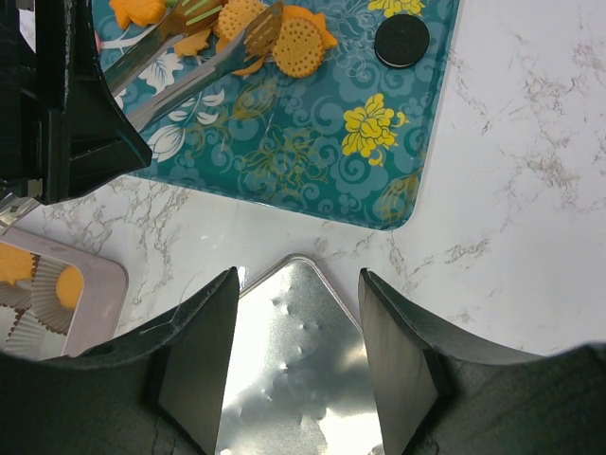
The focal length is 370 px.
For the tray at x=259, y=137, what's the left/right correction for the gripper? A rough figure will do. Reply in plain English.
3cm left to line up with the tray at x=259, y=137.
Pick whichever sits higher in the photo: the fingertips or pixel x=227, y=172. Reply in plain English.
Pixel x=227, y=172 is higher in the photo.
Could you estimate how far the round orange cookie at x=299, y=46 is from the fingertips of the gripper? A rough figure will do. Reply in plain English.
The gap is 25cm.
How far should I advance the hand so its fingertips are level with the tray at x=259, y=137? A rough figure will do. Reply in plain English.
About 20cm, forward only.
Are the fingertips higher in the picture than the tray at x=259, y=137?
No.
